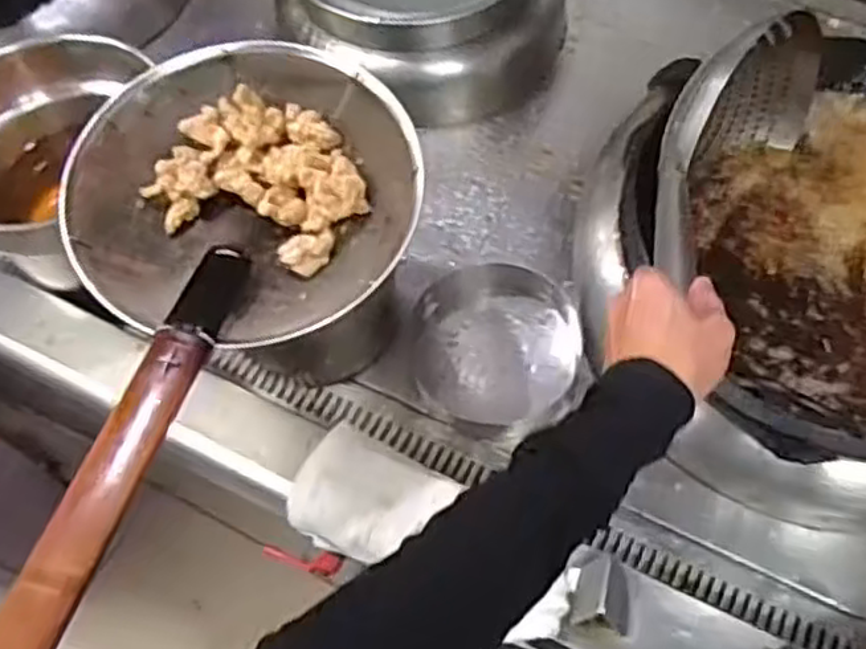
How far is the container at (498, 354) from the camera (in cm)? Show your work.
Edge pixels: (409, 362), (587, 362)
Physical span ≈ 19.0 cm
Span in pixels = 587 - 409 = 178 px
Focal length ≈ 870 px
Depth = focal length · physical span / span in pixels = 870 · 19.0 / 178 = 92.9 cm
